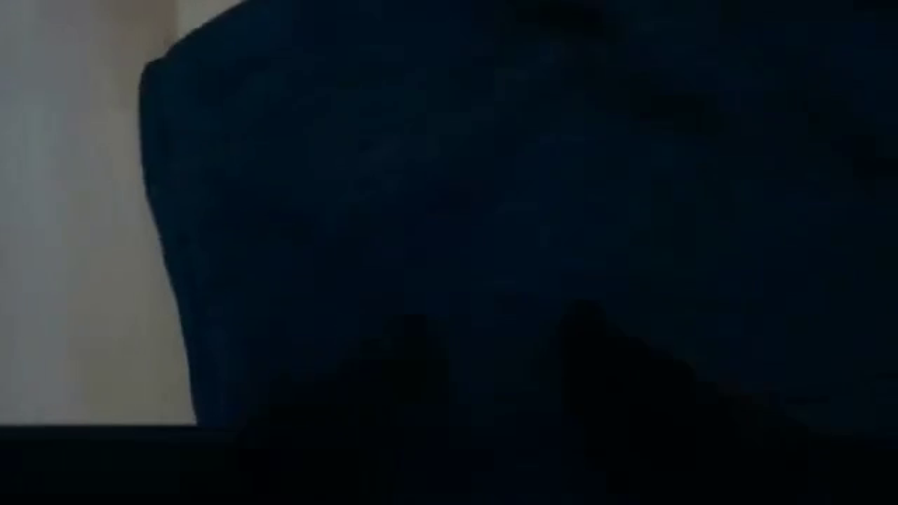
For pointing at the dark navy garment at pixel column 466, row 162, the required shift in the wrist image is up.
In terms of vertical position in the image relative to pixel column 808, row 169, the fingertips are further down.
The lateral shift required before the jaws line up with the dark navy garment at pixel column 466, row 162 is 0.6 centimetres left.
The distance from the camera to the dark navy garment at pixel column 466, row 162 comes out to 11.2 centimetres.
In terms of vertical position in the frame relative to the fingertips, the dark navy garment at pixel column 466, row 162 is further up.
